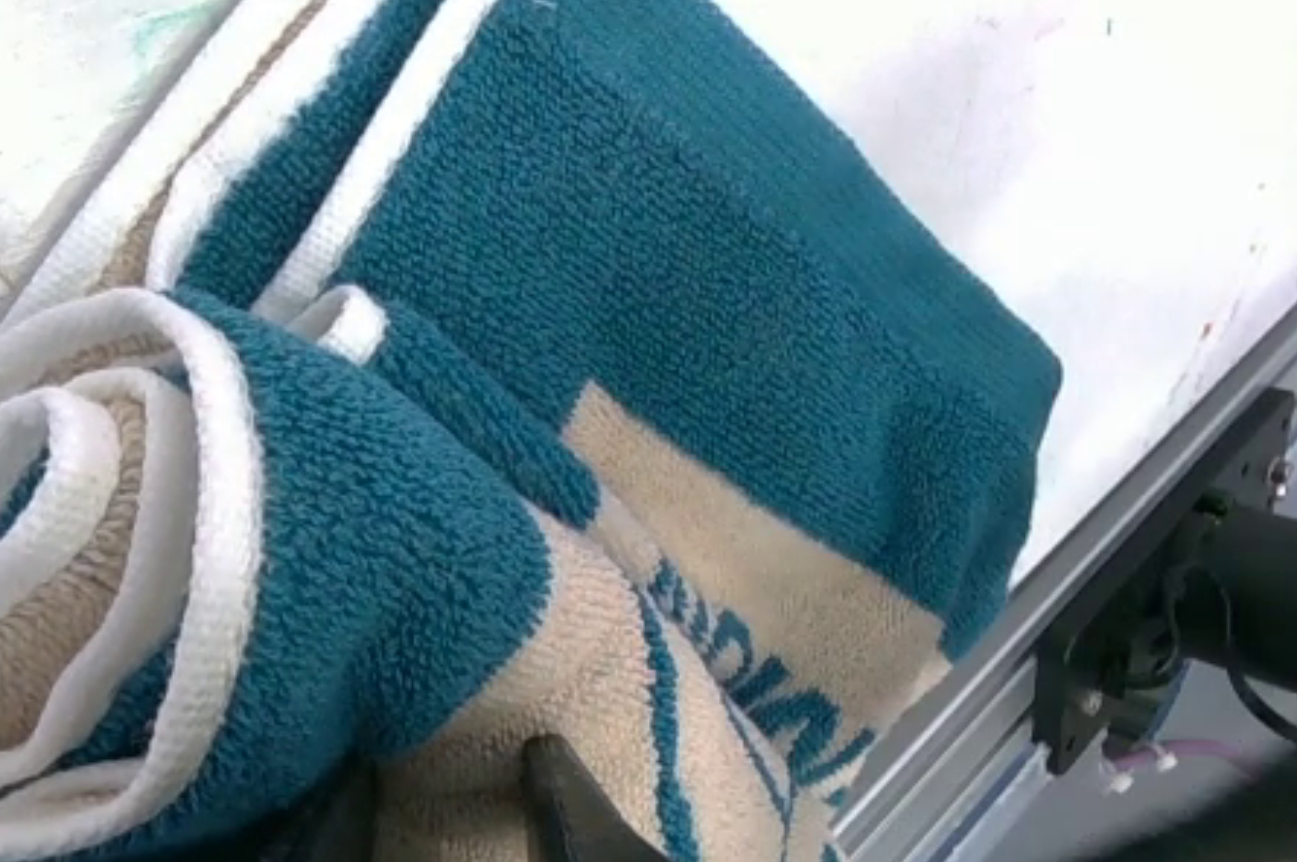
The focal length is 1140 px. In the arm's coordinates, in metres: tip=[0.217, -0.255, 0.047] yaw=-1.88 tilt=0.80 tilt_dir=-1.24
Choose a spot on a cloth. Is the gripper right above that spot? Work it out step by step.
Cloth: pixel (534, 391)
Spot straight below the gripper: (448, 750)
Error right in the image ~ 0.028 m
Error up in the image ~ 0.039 m
Image right, in the arm's axes = (cos(yaw), sin(yaw)) = (cos(-1.88), sin(-1.88)) = (-0.304, -0.953)
Image up, in the arm's axes = (-sin(yaw), cos(yaw)) = (0.953, -0.304)
Move = error right * image right + error up * image up = 0.028 * (-0.304, -0.953) + 0.039 * (0.953, -0.304) = (0.029, -0.039) m
Target = tip + move = (0.217, -0.255) + (0.029, -0.039) = (0.246, -0.294) m
Length of the move = sqrt(0.029**2 + (-0.039)**2) = 0.049 m
Lined up (within 0.02 m)? 0.049 >= 0.02, so no
